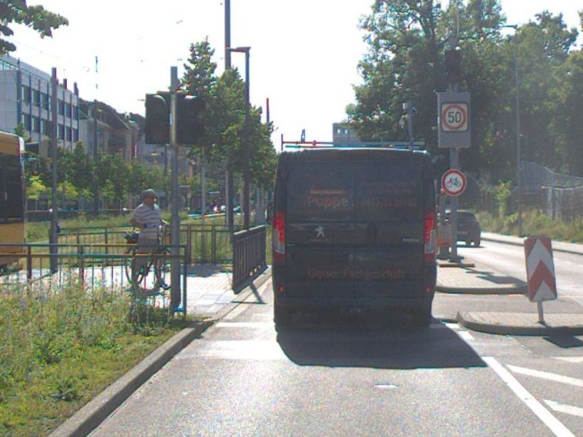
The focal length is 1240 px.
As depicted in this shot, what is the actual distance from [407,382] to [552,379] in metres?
1.30

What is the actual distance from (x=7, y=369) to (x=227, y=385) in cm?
183

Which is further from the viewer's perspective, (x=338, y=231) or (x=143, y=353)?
(x=338, y=231)

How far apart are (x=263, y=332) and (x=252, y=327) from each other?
1.85ft

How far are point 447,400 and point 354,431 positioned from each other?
1587 millimetres

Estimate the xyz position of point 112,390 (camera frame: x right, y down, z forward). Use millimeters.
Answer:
(-1342, 1236, 9451)

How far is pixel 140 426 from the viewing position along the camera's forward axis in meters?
8.58

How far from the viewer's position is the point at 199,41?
34711mm

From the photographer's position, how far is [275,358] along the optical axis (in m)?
12.5

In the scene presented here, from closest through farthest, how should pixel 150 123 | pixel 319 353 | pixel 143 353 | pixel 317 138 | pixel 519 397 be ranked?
pixel 519 397
pixel 143 353
pixel 319 353
pixel 317 138
pixel 150 123

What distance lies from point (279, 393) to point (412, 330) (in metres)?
5.22

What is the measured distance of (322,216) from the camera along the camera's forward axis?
14571 millimetres

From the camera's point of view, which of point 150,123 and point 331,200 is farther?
point 150,123

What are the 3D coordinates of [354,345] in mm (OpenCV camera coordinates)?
(689, 1319, 13455)

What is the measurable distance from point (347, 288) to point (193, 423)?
592cm

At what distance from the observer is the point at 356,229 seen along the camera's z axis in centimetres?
1457

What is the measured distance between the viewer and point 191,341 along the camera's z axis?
13.7 metres

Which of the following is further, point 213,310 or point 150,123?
point 150,123

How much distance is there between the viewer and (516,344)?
13.6m

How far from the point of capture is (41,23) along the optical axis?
46.4 feet

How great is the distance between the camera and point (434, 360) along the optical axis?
12256 millimetres

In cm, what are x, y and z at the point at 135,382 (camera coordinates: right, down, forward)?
(-124, 124, 999)

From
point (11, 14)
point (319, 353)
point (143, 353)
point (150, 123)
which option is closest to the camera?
point (143, 353)
